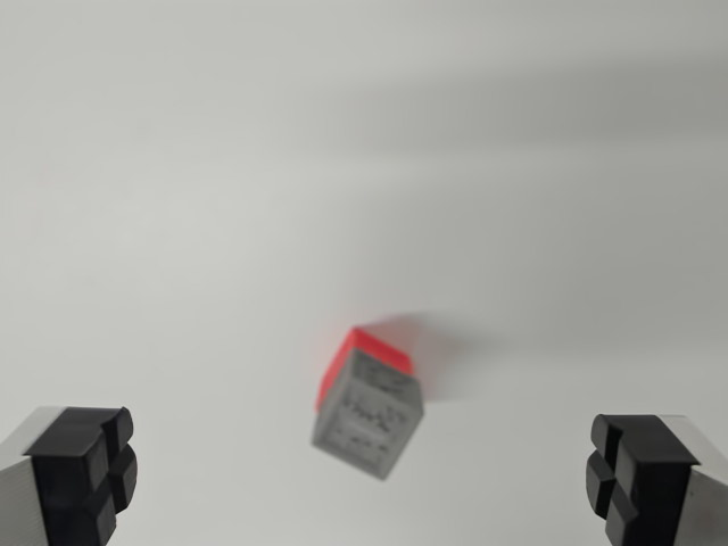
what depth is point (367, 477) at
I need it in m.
0.488 m
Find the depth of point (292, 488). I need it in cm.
49.2 cm
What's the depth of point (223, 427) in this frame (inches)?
18.9 in
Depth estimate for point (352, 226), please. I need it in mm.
440 mm
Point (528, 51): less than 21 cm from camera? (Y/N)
N
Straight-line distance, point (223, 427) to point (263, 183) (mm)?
205 mm
